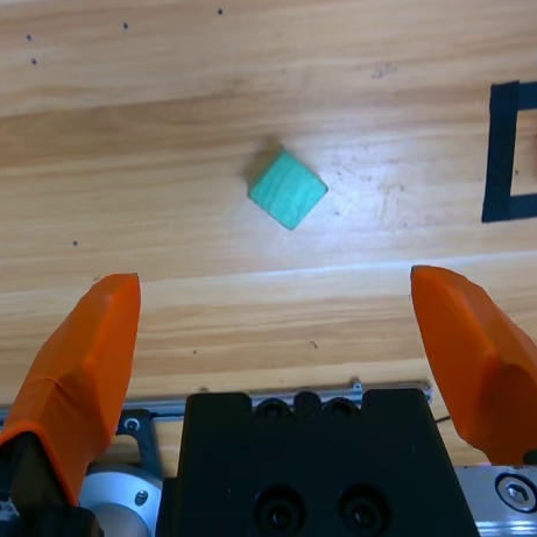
[INFO] the green cube at column 285, row 189 width across: 40 mm
[INFO] camera range to the green cube at column 285, row 189: 314 mm
[INFO] line length the green cube at column 285, row 189 to the black tape rectangle at column 500, row 152: 169 mm
